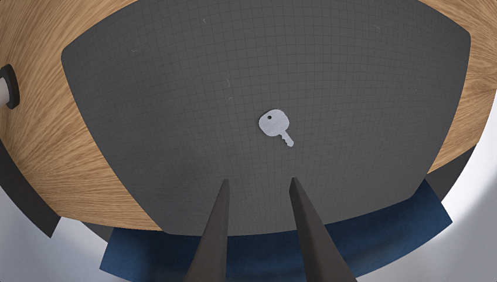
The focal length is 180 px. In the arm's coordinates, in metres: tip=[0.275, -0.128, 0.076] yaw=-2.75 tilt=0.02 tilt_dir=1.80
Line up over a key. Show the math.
Key: at (275, 124)
Where the gripper would land: (255, 130)
Gap right in the picture ≈ 0.018 m
Gap up in the picture ≈ 0.010 m
Picture right, in the arm's axes = (cos(yaw), sin(yaw)) = (cos(-2.75), sin(-2.75)) = (-0.924, -0.382)
Picture up, in the arm's axes = (-sin(yaw), cos(yaw)) = (0.382, -0.924)
Move = gap right · picture right + gap up · picture up = 0.018 · (-0.924, -0.382) + 0.010 · (0.382, -0.924) = (-0.013, -0.016) m
Target = tip + move = (0.275, -0.128) + (-0.013, -0.016) = (0.262, -0.144) m
Length of the move = √((-0.013)² + (-0.016)²) = 0.021 m
Lined up before moving (within 0.02 m)? 0.021 ≥ 0.02, so no
